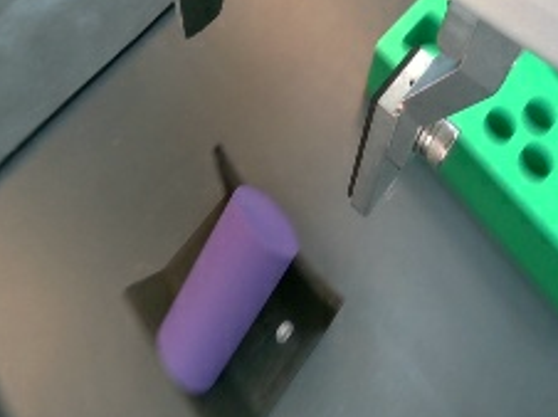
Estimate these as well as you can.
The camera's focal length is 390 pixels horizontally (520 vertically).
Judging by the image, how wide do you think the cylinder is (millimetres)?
roughly 47 mm
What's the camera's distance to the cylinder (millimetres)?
roughly 226 mm
